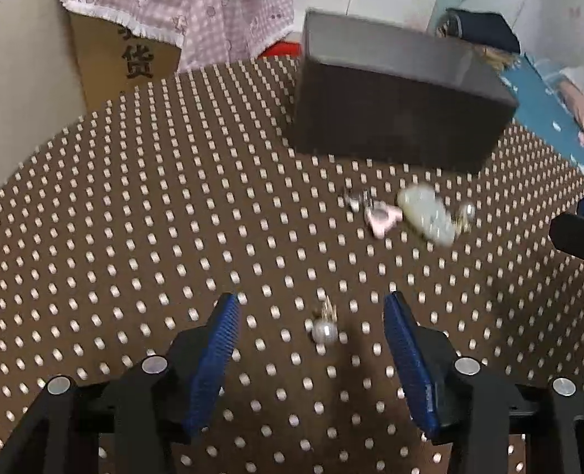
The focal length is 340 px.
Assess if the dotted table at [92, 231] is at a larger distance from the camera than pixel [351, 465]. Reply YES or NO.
YES
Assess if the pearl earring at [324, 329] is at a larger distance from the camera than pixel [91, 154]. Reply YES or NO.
NO
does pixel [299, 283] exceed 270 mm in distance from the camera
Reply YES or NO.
NO
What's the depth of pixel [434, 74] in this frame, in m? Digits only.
0.174
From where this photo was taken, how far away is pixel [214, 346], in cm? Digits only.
9.0
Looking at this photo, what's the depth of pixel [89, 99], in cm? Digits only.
88.5
